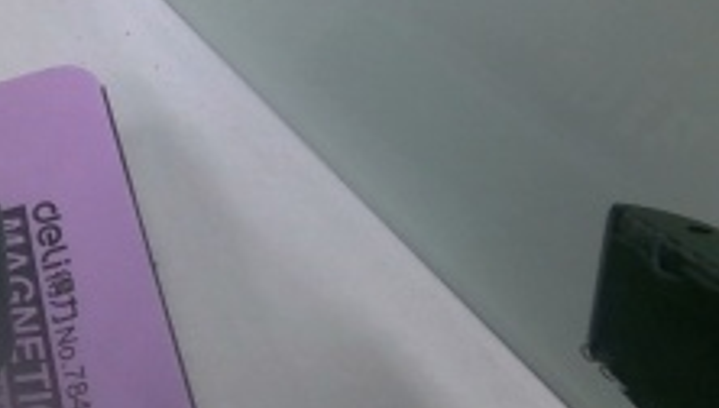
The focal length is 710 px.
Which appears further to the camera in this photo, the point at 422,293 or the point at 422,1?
the point at 422,293

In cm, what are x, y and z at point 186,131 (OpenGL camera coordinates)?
(-4.4, 1.9, -17.5)

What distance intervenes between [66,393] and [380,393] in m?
0.07

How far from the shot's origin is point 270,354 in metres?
0.15

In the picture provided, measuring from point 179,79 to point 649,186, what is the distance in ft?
0.38

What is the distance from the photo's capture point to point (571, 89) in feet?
0.42

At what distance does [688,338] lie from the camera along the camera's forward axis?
3.37 inches

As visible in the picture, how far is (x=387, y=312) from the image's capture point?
0.521ft

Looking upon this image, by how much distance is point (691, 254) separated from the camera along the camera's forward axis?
8.6cm

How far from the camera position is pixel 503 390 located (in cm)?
15.4

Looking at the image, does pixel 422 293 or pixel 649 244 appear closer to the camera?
pixel 649 244

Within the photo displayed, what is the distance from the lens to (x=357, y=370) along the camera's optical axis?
0.15 meters

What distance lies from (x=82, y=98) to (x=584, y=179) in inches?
3.94

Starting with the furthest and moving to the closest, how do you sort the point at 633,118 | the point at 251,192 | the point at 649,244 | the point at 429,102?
the point at 251,192 → the point at 429,102 → the point at 633,118 → the point at 649,244

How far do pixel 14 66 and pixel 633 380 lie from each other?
0.536ft

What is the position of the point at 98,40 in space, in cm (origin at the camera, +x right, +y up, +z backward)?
(-7.2, 4.5, -18.6)

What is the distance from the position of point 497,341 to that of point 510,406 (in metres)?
0.01

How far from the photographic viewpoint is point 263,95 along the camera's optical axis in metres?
0.18

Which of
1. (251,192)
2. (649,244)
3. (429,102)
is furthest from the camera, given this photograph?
(251,192)

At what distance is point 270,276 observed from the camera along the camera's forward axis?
15.9 centimetres

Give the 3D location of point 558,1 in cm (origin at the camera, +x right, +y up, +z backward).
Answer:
(3.2, 3.4, -12.3)

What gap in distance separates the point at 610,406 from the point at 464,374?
0.03 meters

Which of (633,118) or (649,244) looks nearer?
(649,244)
